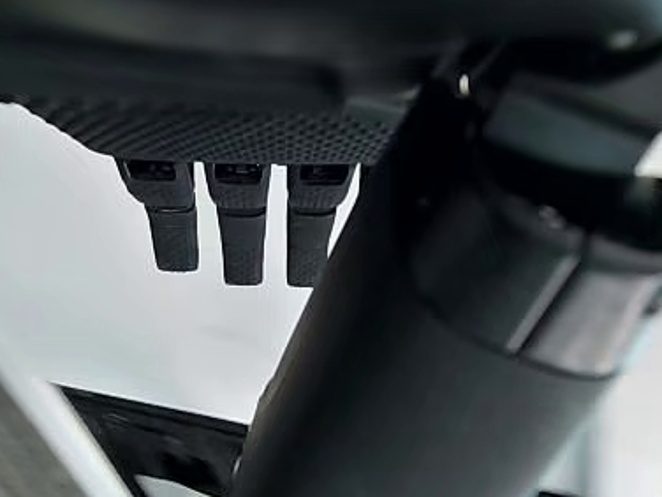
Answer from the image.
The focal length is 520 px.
The point at 419,289 to the point at 257,145, how far? I need it in cm. They're about 4.8 cm apart.
Which one's further back, the point at 419,289 or the point at 180,106? The point at 180,106 is further.
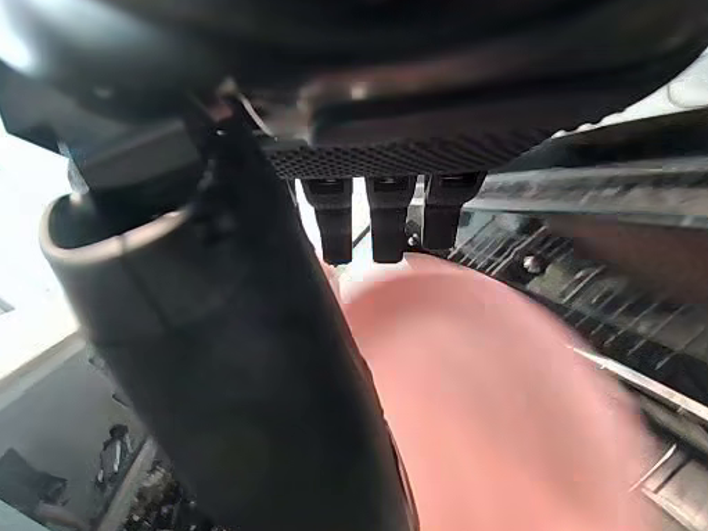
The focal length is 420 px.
The point at 4,501 to the point at 49,498, how far? I need it in cm. They're about 3.5 cm apart.
Which one's further back, the point at 160,527 or the point at 4,501? The point at 160,527 is further.
